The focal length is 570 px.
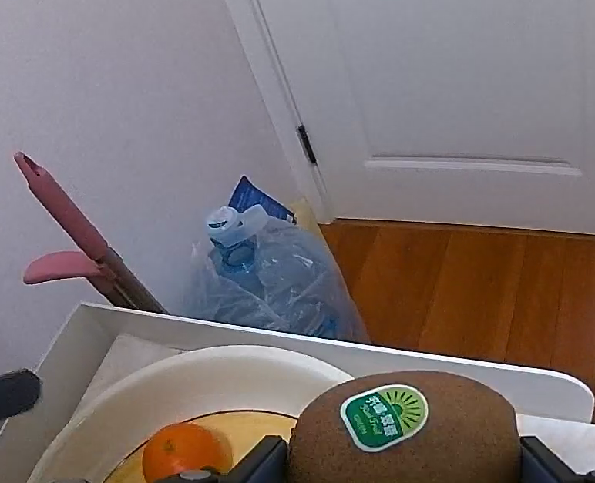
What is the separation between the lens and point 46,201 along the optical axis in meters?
0.428

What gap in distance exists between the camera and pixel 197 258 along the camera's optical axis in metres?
1.117

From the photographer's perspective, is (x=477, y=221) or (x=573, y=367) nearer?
(x=573, y=367)

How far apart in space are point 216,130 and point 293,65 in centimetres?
22.0

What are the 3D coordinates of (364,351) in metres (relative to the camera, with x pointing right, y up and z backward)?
(0.027, -0.045, -0.231)

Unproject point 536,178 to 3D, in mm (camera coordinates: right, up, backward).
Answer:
(513, 147, -1176)

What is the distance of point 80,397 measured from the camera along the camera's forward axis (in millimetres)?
301

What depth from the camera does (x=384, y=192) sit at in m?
1.397

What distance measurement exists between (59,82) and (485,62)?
2.487 ft

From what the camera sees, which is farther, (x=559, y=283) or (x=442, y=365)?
(x=559, y=283)

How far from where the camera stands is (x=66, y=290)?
2.824ft

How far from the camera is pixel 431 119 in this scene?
3.873ft

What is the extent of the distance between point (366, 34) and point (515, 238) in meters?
0.588

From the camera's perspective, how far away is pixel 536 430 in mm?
209

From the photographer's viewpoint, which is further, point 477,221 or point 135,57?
point 477,221

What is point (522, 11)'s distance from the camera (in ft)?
3.015

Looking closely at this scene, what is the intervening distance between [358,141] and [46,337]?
804 millimetres
